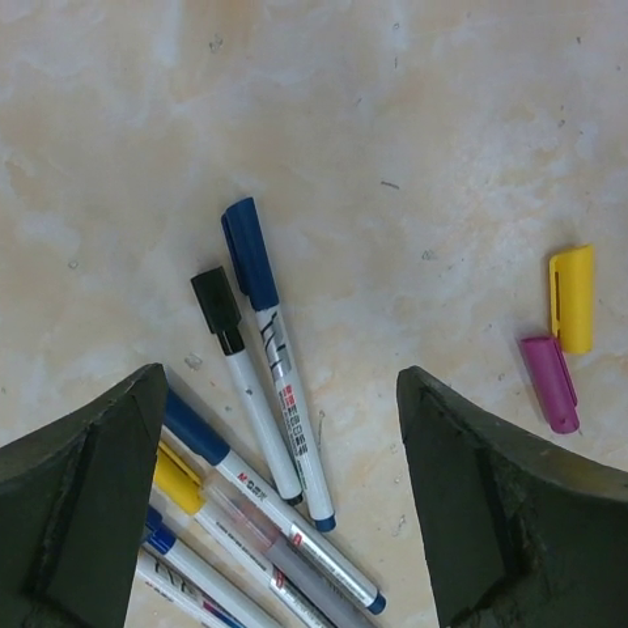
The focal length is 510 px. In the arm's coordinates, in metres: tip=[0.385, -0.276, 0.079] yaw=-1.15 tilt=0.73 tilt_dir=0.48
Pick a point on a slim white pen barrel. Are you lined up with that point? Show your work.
Slim white pen barrel: pixel (249, 389)
Where the gripper would land if lowered straight down: (293, 343)
Gap right in the picture ≈ -0.018 m
Gap up in the picture ≈ -0.018 m
Picture right, in the arm's axes = (cos(yaw), sin(yaw)) = (cos(-1.15), sin(-1.15)) = (0.408, -0.913)
Picture up, in the arm's axes = (-sin(yaw), cos(yaw)) = (0.913, 0.408)
Move = gap right × picture right + gap up × picture up = -0.018 × (0.408, -0.913) + (-0.018) × (0.913, 0.408) = (-0.024, 0.009) m
Goal = tip + move = (0.385, -0.276) + (-0.024, 0.009) = (0.361, -0.267) m
Length of the move = √((-0.024)² + 0.009²) = 0.026 m
Lined up (within 0.02 m)? 0.026 ≥ 0.02, so no
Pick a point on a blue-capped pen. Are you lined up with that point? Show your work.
Blue-capped pen: pixel (240, 221)
Where the gripper would land if lowered straight down: (293, 343)
Gap right in the picture ≈ -0.018 m
Gap up in the picture ≈ 0.048 m
Picture right, in the arm's axes = (cos(yaw), sin(yaw)) = (cos(-1.15), sin(-1.15)) = (0.408, -0.913)
Picture up, in the arm's axes = (-sin(yaw), cos(yaw)) = (0.913, 0.408)
Move = gap right × picture right + gap up × picture up = -0.018 × (0.408, -0.913) + 0.048 × (0.913, 0.408) = (0.036, 0.036) m
Goal = tip + move = (0.385, -0.276) + (0.036, 0.036) = (0.421, -0.240) m
Length of the move = √(0.036² + 0.036²) = 0.051 m
Lined up (within 0.02 m)? 0.051 ≥ 0.02, so no
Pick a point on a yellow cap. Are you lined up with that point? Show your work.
Yellow cap: pixel (571, 267)
Where the gripper would land if lowered straight down: (293, 343)
Gap right in the picture ≈ 0.105 m
Gap up in the picture ≈ 0.029 m
Picture right, in the arm's axes = (cos(yaw), sin(yaw)) = (cos(-1.15), sin(-1.15)) = (0.408, -0.913)
Picture up, in the arm's axes = (-sin(yaw), cos(yaw)) = (0.913, 0.408)
Move = gap right × picture right + gap up × picture up = 0.105 × (0.408, -0.913) + 0.029 × (0.913, 0.408) = (0.069, -0.084) m
Goal = tip + move = (0.385, -0.276) + (0.069, -0.084) = (0.454, -0.360) m
Length of the move = √(0.069² + (-0.084)²) = 0.109 m
Lined up (within 0.02 m)? 0.109 ≥ 0.02, so no
